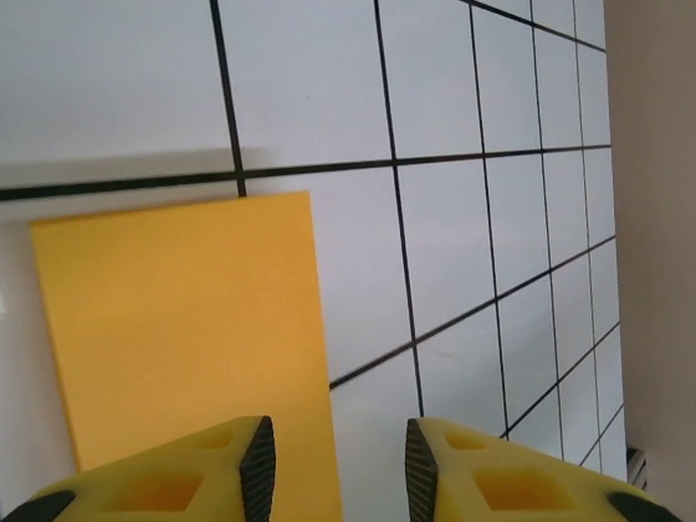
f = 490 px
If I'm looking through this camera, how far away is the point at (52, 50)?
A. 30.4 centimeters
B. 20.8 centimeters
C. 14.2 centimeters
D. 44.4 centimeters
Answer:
C
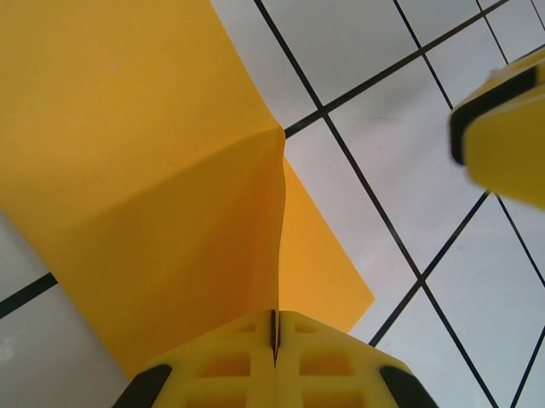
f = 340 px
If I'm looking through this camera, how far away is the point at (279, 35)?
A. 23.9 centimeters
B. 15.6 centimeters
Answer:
B
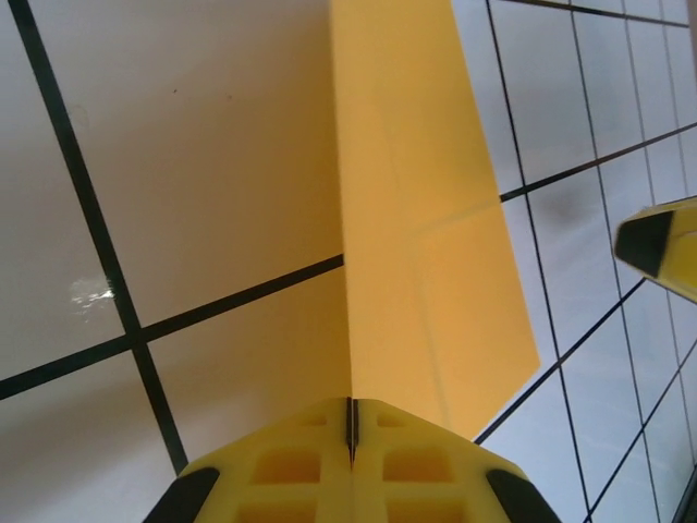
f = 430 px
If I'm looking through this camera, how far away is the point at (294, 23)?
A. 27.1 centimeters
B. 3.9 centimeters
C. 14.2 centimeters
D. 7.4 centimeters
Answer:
C
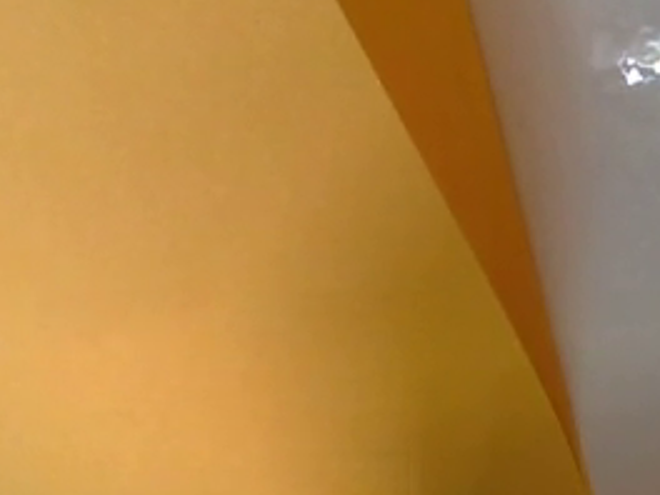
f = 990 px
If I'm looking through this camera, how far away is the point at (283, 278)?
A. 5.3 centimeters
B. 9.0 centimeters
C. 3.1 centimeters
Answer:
B
